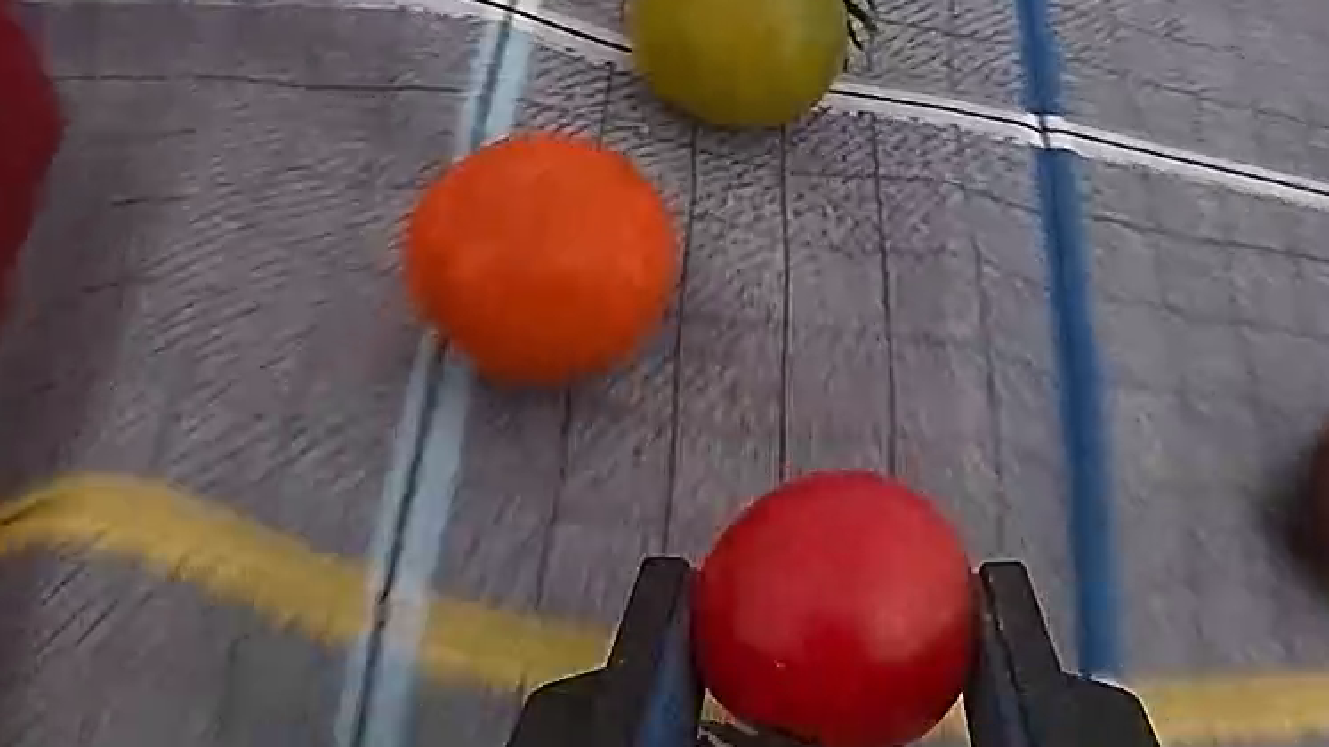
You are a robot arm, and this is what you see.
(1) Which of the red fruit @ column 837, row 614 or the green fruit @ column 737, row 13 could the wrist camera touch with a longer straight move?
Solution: the green fruit
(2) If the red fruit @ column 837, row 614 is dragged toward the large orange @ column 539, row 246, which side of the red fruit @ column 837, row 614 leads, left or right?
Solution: left
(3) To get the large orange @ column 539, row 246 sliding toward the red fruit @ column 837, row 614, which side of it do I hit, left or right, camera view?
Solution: left
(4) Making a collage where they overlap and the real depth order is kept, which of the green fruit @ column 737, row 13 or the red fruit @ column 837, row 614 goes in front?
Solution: the red fruit
